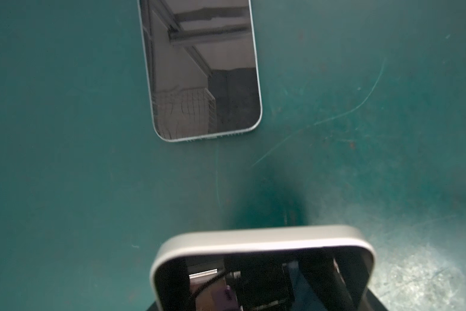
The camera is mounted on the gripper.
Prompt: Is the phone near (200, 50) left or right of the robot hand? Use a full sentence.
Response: Measured against the claw, the phone near (200, 50) lies left.

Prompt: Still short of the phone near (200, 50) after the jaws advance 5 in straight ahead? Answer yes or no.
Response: no

